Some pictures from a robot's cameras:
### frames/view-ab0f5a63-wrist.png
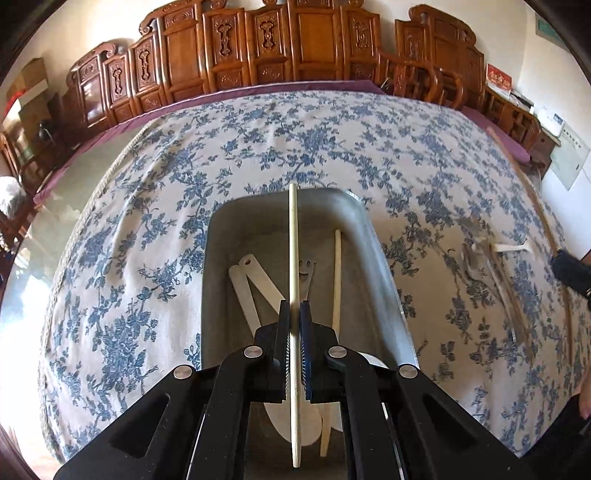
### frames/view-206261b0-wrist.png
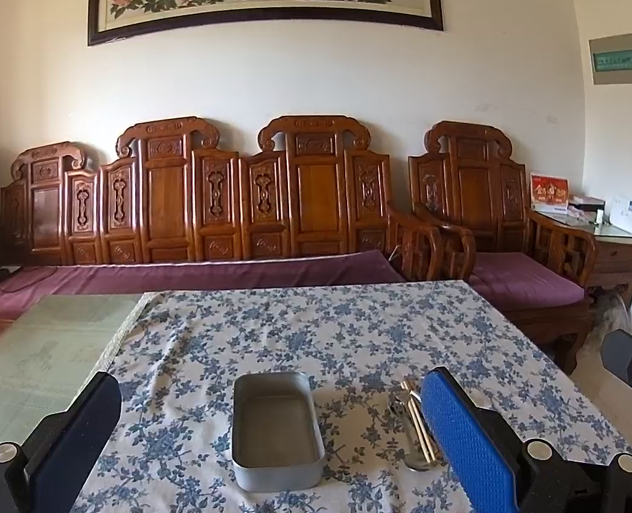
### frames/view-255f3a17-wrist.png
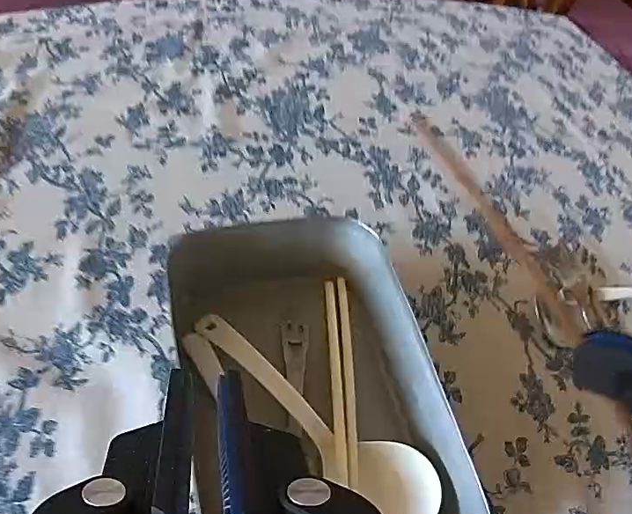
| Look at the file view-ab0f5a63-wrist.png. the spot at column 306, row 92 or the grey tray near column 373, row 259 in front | the grey tray near column 373, row 259 |
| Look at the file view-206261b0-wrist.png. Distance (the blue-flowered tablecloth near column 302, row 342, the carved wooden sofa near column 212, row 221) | 103 centimeters |
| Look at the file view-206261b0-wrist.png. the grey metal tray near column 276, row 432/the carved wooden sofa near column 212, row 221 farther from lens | the carved wooden sofa |
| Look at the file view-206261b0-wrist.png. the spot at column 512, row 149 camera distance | 180 centimeters |
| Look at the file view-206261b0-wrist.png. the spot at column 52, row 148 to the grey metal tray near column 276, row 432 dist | 185 centimeters |
